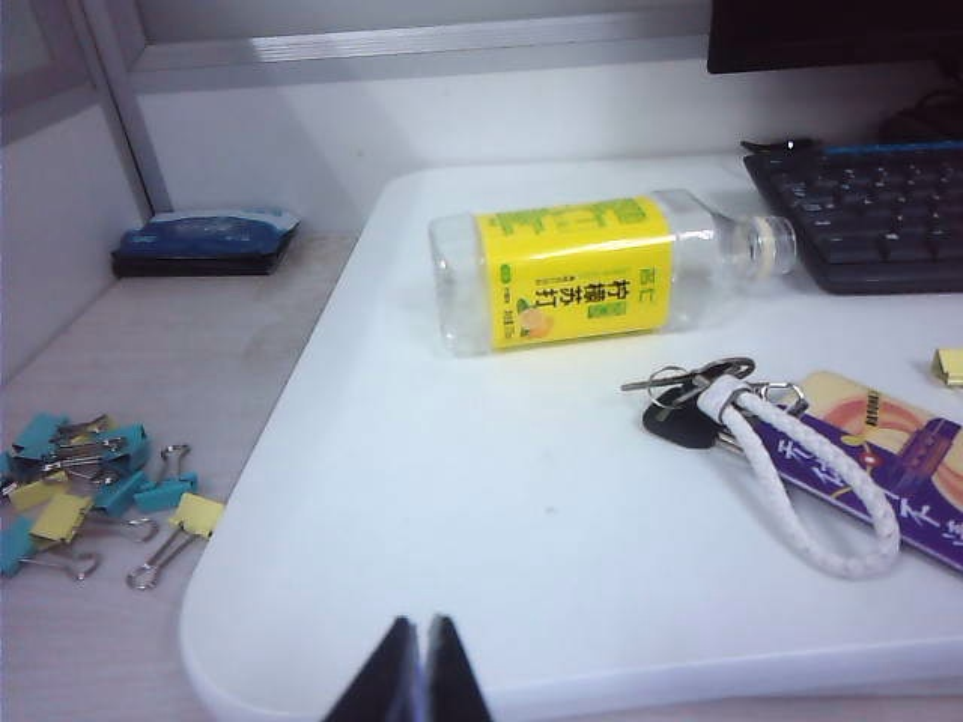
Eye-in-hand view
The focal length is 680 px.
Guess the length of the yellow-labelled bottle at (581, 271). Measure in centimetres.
About 17.5 centimetres.

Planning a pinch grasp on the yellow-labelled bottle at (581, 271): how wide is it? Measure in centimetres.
roughly 6.4 centimetres

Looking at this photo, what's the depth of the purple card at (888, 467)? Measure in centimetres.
Estimated at 23.8 centimetres.

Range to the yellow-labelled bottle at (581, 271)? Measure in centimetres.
It's roughly 30.3 centimetres from the lens.

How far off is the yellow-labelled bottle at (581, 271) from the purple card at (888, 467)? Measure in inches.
They're about 5.5 inches apart.

